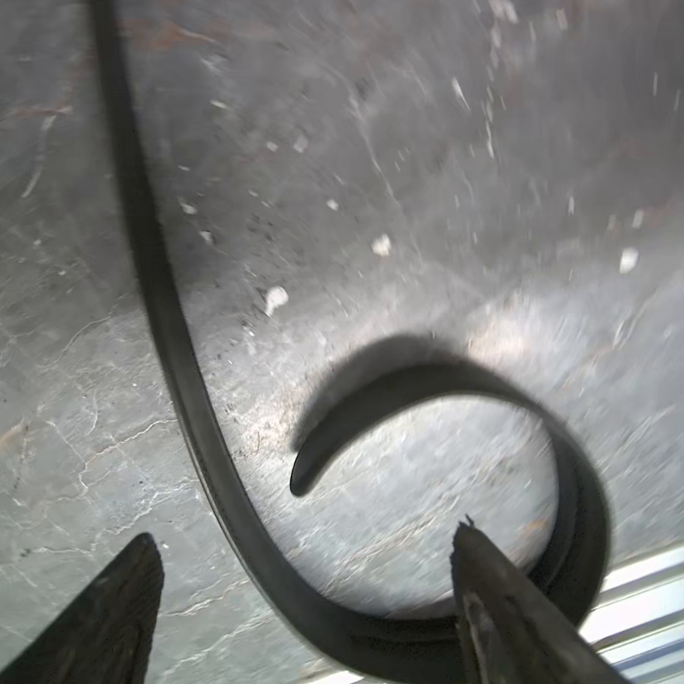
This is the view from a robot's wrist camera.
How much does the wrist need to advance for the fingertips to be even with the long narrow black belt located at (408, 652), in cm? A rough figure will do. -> 5 cm
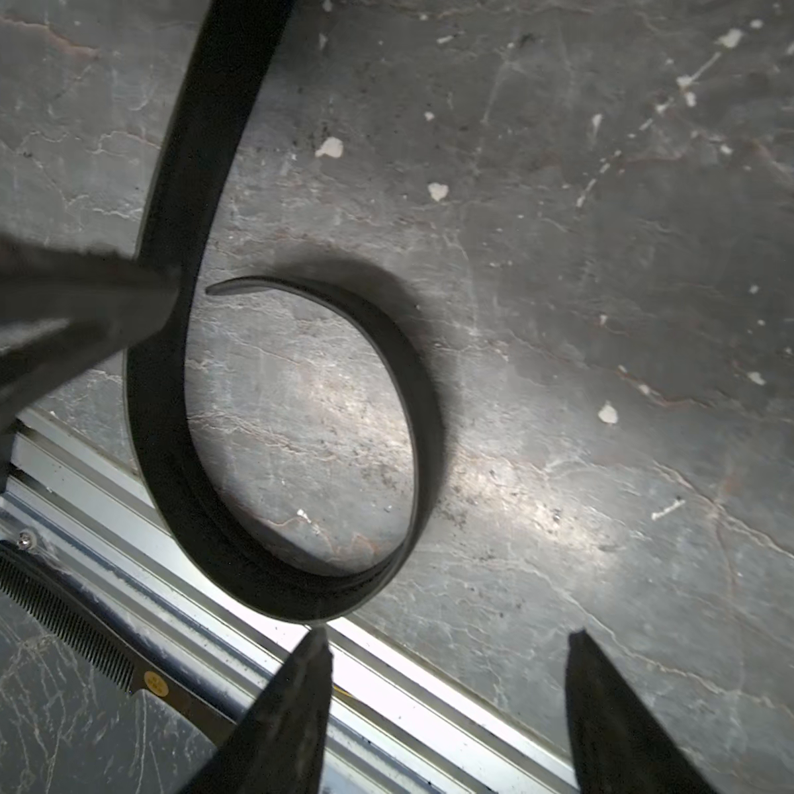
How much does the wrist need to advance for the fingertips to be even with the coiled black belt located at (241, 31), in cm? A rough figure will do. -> 16 cm
